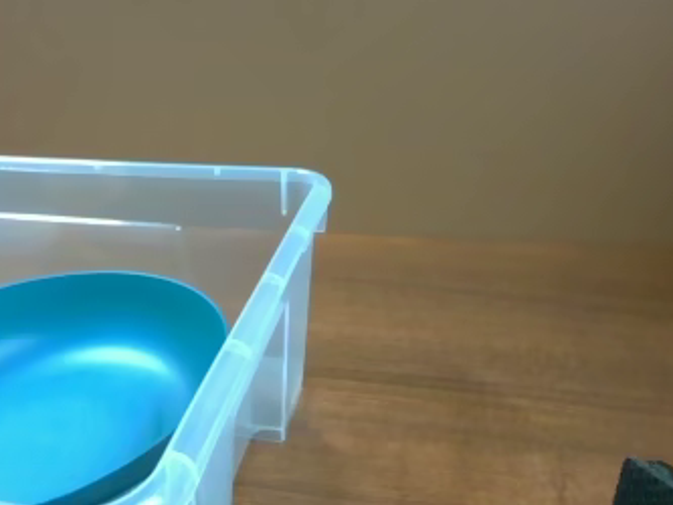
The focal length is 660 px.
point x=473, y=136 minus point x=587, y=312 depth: 3.3 in
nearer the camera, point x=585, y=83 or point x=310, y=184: Point x=310, y=184
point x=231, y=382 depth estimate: 8.4 in
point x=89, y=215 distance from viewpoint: 16.4 in
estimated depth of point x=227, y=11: 22.2 in
